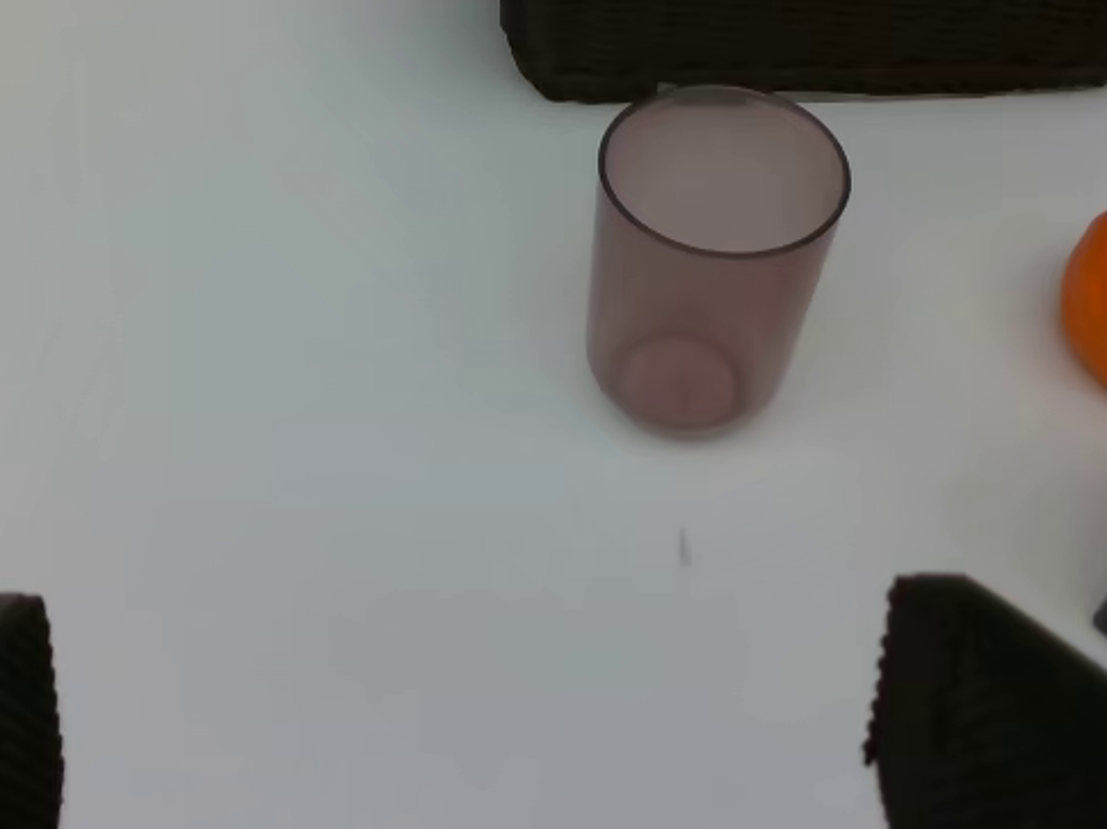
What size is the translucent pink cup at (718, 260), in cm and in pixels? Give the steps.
Physical size ~ 10.5 cm
Edges: (706, 431), (731, 88)
Size in pixels = sqrt((731 - 706)**2 + (431 - 88)**2) = 344 px
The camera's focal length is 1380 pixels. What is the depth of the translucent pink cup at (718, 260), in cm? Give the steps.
Depth = focal length * physical size / size in pixels = 1380 * 10.5 / 344 = 42.1 cm
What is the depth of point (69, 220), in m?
0.499
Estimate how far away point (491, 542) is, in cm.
41.4
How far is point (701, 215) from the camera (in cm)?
41.0
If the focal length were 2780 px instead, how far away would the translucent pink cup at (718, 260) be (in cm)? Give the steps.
Depth = focal length * physical size / size in pixels = 2780 * 10.5 / 344 = 84.9 cm
